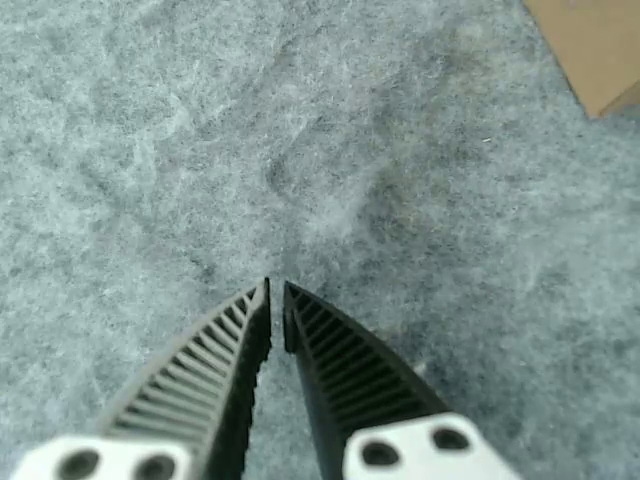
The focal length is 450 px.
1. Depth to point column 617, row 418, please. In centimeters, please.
13.5
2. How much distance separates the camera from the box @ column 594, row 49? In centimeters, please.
14.6
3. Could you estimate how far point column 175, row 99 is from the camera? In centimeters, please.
16.7
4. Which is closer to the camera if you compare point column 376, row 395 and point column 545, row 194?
point column 376, row 395
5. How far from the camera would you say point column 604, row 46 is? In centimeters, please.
14.2
